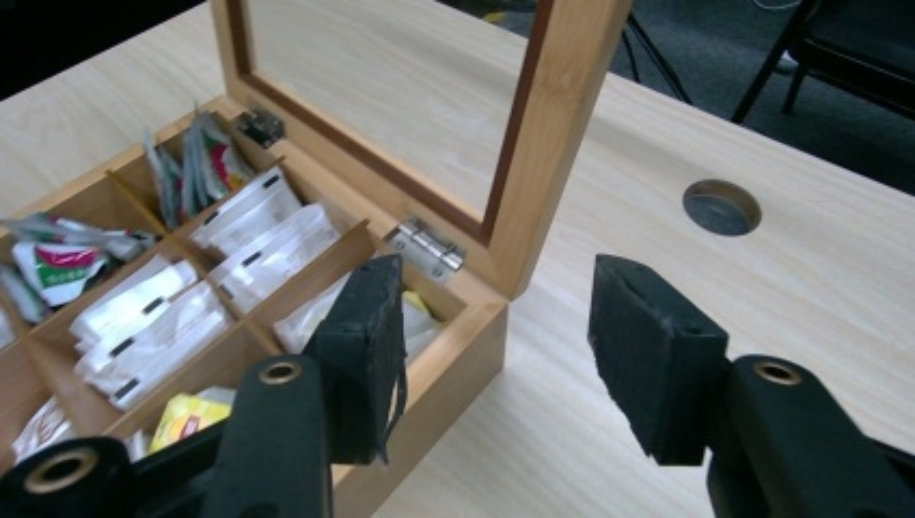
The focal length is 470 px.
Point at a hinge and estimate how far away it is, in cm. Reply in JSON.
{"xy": [432, 253], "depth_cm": 21.6}
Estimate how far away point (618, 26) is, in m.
0.13
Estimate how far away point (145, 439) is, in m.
0.18
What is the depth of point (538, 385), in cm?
25.4
